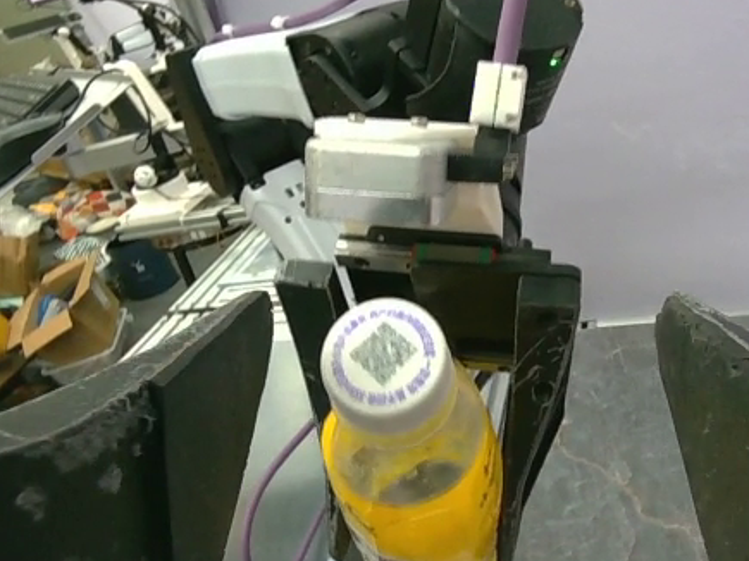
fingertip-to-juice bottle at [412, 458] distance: 5 cm
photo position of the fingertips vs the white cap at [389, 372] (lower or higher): Higher
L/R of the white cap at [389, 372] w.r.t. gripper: Left
